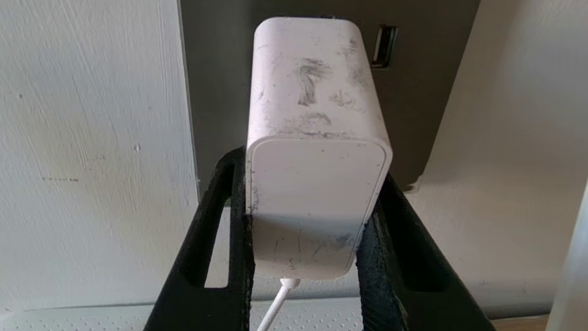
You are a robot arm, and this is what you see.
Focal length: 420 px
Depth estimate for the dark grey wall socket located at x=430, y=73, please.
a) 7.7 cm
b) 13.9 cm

b)

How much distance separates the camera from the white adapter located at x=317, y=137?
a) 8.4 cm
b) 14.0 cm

a)

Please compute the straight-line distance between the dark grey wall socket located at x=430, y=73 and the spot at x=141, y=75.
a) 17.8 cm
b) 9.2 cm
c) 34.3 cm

b)

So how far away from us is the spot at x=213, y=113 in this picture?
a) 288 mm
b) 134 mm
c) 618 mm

b)

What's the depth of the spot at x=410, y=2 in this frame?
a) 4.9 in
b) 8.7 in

a)

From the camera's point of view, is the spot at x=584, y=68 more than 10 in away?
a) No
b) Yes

a)

